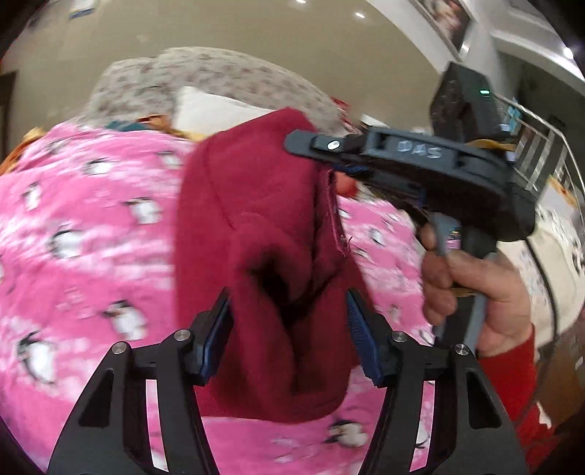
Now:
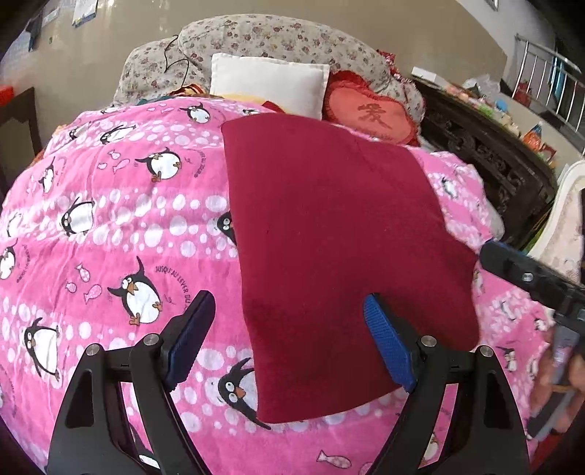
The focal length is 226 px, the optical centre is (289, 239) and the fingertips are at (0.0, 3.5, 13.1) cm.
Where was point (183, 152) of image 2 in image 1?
[159, 199]
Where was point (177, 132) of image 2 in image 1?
[153, 177]
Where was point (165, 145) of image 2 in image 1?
[144, 190]
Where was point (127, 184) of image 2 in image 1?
[114, 223]
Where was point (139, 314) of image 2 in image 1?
[127, 334]
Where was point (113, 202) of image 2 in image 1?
[100, 236]
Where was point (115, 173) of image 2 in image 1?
[102, 210]
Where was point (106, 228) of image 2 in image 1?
[93, 258]
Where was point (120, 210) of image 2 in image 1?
[106, 244]
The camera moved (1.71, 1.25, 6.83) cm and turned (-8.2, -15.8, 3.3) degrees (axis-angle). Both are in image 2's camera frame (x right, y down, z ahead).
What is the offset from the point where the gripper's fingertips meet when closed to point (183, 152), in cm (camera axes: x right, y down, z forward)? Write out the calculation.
Same point in image 1: (159, 199)
Lens distortion: too large to triangulate
Depth ≈ 20.0 cm
Right of the camera ≈ -10.7 cm
Down from the camera ≈ -8.8 cm
From the fingertips = (right, down, depth) - fingertips = (-10.7, -8.8, 20.0) - (0.0, 3.5, 13.1) = (-10.7, -12.3, 6.9) cm
Between the fingers? no
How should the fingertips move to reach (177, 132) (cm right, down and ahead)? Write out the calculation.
Same point in image 1: (153, 177)
Lens distortion: too large to triangulate
Depth ≈ 23.2 cm
Right of the camera ≈ -13.8 cm
Down from the camera ≈ -13.2 cm
From the fingertips = (right, down, depth) - fingertips = (-13.8, -13.2, 23.2) - (0.0, 3.5, 13.1) = (-13.8, -16.7, 10.1) cm
Between the fingers? no
